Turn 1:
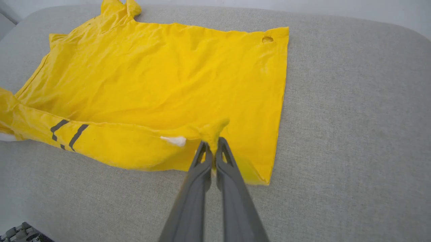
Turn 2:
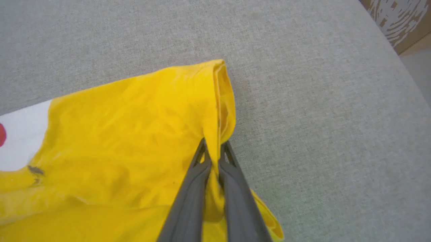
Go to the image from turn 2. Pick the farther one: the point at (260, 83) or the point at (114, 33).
The point at (114, 33).

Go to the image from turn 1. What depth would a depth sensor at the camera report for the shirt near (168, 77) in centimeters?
26.0 cm.

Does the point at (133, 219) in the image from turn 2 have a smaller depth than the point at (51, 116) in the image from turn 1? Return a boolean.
True

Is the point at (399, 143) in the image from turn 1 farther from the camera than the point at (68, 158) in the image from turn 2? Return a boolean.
True

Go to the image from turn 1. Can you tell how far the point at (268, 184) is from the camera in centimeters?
18.8 cm.

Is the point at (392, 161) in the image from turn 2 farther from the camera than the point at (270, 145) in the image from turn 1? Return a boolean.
False

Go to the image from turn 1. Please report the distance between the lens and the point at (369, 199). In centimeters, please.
17.0 cm.

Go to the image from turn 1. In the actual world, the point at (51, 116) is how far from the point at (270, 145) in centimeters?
28.1 cm.

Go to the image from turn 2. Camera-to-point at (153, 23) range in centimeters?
16.0 cm.

